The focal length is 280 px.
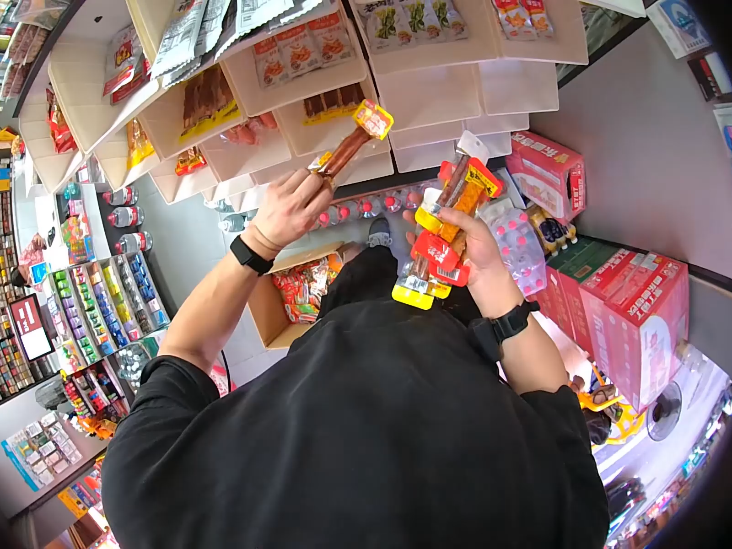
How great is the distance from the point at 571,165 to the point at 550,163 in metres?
0.08

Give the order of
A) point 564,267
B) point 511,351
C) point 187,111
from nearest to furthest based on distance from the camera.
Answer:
point 511,351
point 187,111
point 564,267

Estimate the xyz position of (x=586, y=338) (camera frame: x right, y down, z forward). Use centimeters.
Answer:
(96.2, 30.0, 91.4)

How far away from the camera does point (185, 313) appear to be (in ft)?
1.09

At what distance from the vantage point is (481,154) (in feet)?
1.25

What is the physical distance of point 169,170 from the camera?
24.71 inches

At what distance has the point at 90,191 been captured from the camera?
43.91 inches

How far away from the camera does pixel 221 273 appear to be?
365mm

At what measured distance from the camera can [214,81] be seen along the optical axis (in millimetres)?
415

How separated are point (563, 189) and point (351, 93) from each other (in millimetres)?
729

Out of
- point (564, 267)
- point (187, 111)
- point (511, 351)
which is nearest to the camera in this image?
point (511, 351)

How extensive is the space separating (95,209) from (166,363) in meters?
1.80

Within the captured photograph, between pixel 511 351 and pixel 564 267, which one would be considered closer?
pixel 511 351

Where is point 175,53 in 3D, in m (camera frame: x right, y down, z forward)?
(-0.187, -0.223, 0.166)

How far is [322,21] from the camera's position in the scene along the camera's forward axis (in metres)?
0.35

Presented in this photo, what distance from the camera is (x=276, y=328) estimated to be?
1423mm

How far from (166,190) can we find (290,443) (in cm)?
79.0

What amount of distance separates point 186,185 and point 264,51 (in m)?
0.47

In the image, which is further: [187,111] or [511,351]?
[187,111]

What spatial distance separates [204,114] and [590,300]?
4.002ft

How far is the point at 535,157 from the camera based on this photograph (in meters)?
0.80

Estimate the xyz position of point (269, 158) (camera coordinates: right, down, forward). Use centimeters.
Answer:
(-23.8, -28.8, 63.0)
